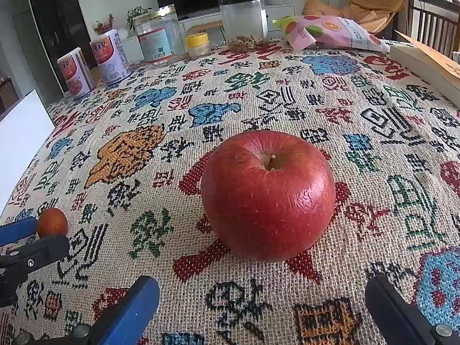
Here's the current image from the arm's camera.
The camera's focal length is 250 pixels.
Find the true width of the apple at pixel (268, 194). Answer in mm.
Maybe 65 mm.
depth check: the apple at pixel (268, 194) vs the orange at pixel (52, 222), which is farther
The more distant is the orange.
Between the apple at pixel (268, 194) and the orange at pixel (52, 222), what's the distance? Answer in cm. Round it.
Roughly 18 cm in a straight line.
